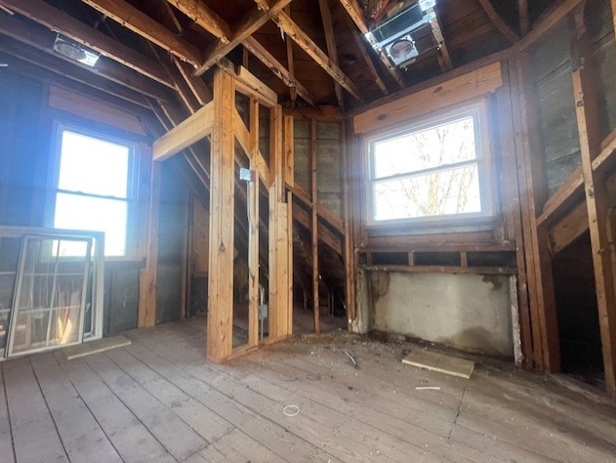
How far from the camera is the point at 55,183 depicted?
106 inches

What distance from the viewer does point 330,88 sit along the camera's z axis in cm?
306

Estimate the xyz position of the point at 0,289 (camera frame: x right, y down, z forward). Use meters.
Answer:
(-2.77, 0.52, 2.34)

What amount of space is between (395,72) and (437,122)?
640 mm

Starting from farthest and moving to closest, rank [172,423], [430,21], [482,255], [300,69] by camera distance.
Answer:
1. [300,69]
2. [482,255]
3. [430,21]
4. [172,423]

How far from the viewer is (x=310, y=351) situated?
2.47m

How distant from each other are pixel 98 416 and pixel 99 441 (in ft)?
0.84

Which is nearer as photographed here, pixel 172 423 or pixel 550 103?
pixel 172 423

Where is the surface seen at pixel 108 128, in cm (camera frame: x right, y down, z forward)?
(-234, -121, 306)

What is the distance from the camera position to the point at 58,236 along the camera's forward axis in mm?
2629

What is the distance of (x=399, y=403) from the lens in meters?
1.62

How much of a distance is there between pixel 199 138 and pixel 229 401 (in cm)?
239

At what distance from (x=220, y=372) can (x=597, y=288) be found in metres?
2.64

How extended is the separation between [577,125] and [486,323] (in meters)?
1.65

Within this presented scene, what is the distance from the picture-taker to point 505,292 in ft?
7.36

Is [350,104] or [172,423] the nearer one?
[172,423]

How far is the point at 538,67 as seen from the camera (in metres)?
2.10

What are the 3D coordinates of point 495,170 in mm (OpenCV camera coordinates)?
(1612, -525, 2263)

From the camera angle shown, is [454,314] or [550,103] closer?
[550,103]

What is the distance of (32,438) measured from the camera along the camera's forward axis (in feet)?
4.26

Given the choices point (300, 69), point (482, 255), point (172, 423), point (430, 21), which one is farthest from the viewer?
point (300, 69)

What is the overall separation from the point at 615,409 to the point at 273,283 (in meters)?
2.51

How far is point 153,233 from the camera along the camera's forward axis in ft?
11.1
